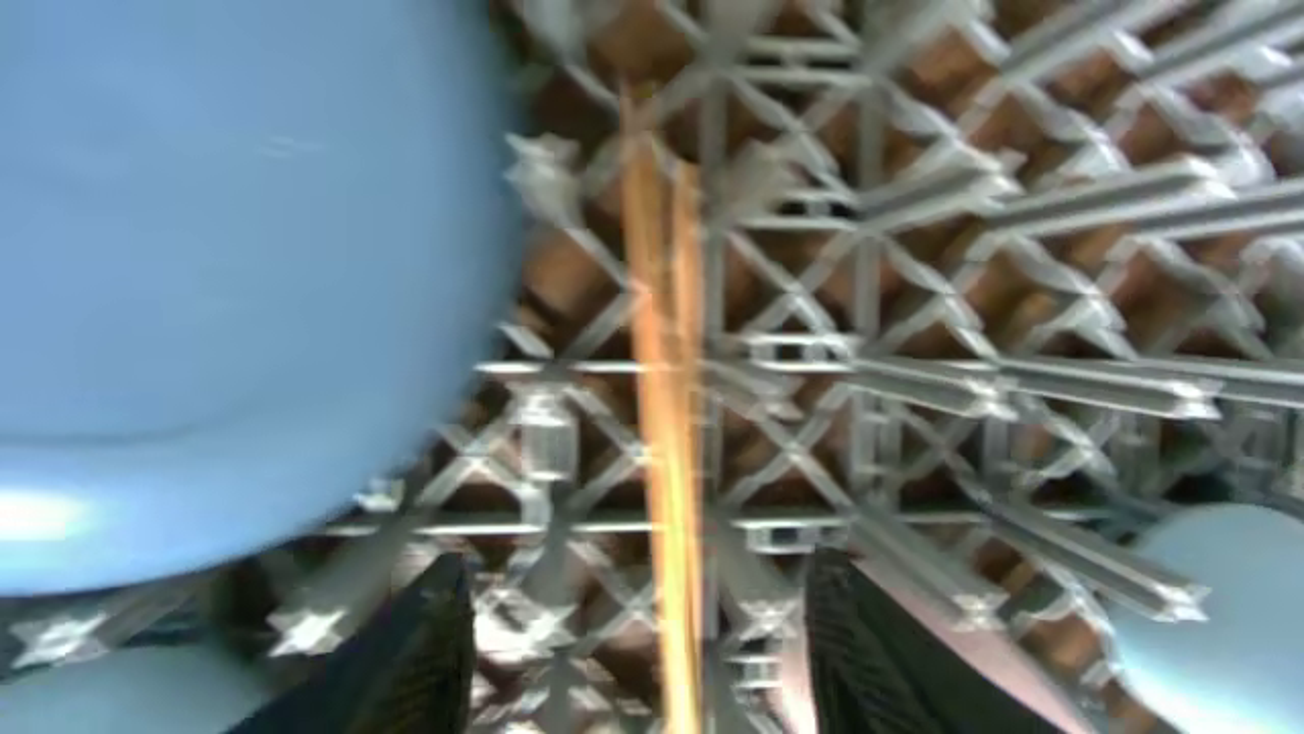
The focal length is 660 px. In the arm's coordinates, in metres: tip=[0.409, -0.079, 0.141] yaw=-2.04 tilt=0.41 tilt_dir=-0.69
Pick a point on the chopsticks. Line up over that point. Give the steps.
Chopsticks: at (657, 368)
Spot straight below the gripper: (608, 452)
Gap right in the picture ≈ 0.016 m
Gap up in the picture ≈ 0.030 m
Picture right, in the arm's axes = (cos(yaw), sin(yaw)) = (cos(-2.04), sin(-2.04)) = (-0.452, -0.892)
Picture up, in the arm's axes = (-sin(yaw), cos(yaw)) = (0.892, -0.452)
Move = gap right × picture right + gap up × picture up = 0.016 × (-0.452, -0.892) + 0.030 × (0.892, -0.452) = (0.020, -0.028) m
Goal = tip + move = (0.409, -0.079) + (0.020, -0.028) = (0.429, -0.107) m
Distance to move = √(0.020² + (-0.028)²) = 0.034 m
Lined up before moving (within 0.02 m)? 0.034 ≥ 0.02, so no
